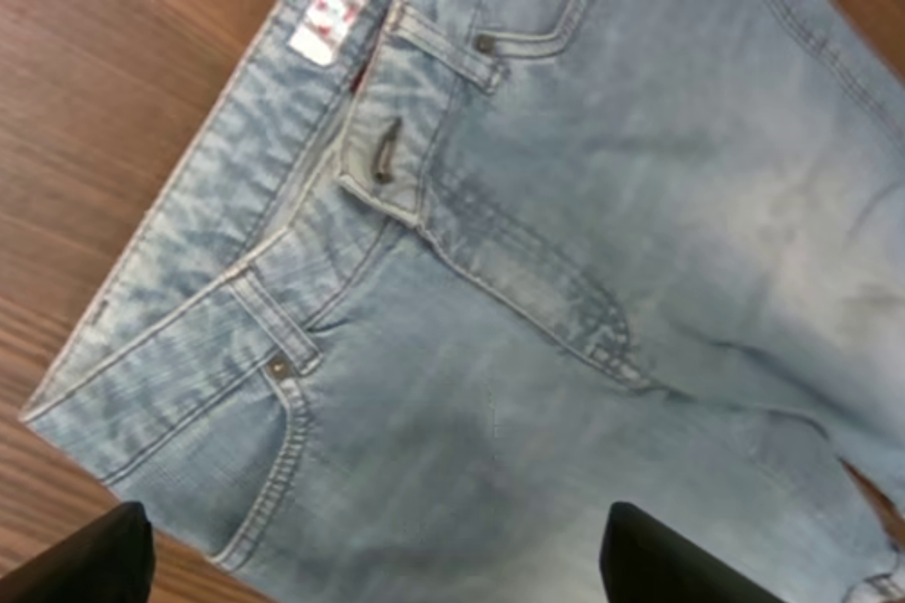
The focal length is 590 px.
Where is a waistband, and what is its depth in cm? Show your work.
Pixel: (211, 296)
Edges: (162, 190), (336, 299)
Span in the image = √((336 − 162)² + (299 − 190)²) = 205 px
Real span ≈ 8.3 cm
Distance from the camera = focal length × real span ÷ span in the image = 590 × 8.3 ÷ 205 = 23.9 cm
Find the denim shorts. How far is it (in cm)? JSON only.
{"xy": [531, 281], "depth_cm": 28.8}
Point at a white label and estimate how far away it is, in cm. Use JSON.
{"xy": [328, 36], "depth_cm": 24.0}
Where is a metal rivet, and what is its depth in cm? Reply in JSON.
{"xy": [483, 42], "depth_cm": 26.3}
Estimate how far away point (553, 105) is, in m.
0.278
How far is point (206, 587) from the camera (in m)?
0.259
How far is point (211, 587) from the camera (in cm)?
26.0
